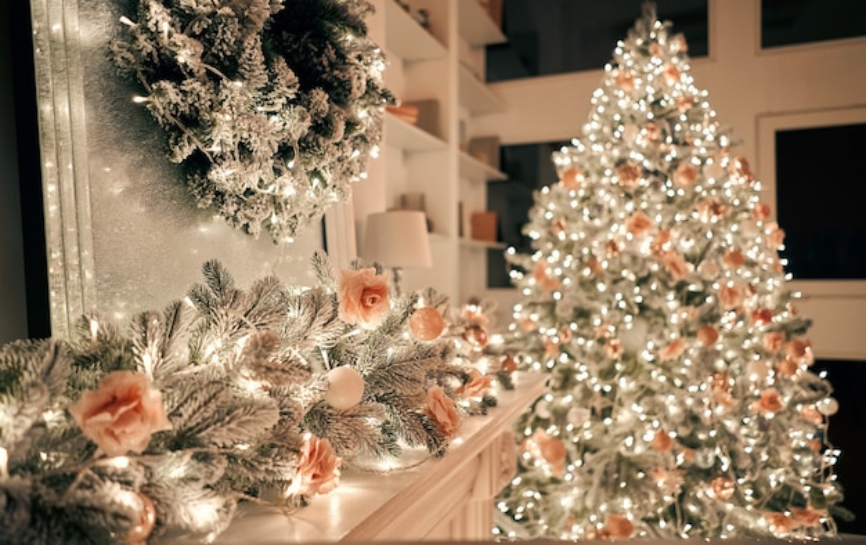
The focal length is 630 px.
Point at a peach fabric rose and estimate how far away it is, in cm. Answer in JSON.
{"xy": [121, 412], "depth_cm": 72.1}
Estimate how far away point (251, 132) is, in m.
1.078
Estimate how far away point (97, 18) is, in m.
0.980
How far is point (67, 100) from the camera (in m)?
0.948
